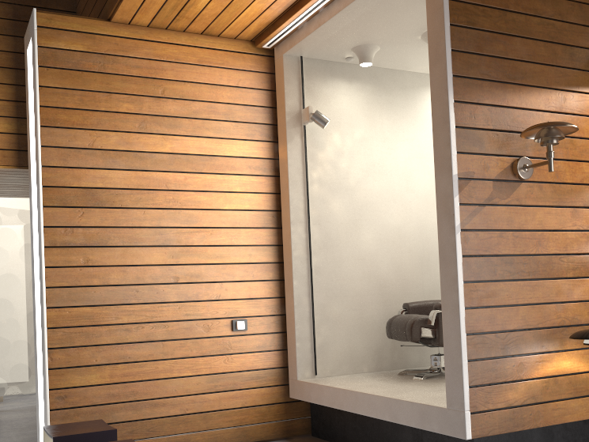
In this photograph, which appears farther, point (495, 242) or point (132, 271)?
point (132, 271)

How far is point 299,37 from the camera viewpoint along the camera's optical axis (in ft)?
16.9

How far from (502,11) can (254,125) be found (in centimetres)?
214

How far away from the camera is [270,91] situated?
5524mm

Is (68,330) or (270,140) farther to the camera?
(270,140)

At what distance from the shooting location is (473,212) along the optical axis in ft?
12.0

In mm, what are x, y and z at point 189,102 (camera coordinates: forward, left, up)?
(5205, 769, 863)

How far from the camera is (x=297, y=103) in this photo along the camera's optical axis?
541 centimetres

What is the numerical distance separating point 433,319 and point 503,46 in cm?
185

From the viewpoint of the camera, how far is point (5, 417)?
6.99 m

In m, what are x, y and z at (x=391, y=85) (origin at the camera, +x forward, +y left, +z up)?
(5.83, -0.80, 1.10)

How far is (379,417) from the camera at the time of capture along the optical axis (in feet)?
13.7

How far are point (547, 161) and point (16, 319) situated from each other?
22.4 feet

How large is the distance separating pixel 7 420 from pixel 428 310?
431cm

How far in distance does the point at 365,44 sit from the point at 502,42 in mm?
1550

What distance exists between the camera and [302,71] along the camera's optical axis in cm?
544

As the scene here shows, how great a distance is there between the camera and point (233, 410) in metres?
5.07

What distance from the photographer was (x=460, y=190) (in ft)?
11.9

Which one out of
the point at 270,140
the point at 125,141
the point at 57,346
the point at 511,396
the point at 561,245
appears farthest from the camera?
the point at 270,140

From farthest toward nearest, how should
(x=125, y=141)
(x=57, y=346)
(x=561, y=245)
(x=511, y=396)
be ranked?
(x=125, y=141) → (x=57, y=346) → (x=561, y=245) → (x=511, y=396)

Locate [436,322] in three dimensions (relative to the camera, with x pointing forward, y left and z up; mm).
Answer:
(4803, -985, -700)

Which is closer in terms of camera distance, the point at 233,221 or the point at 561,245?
the point at 561,245

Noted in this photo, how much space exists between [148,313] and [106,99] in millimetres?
1513
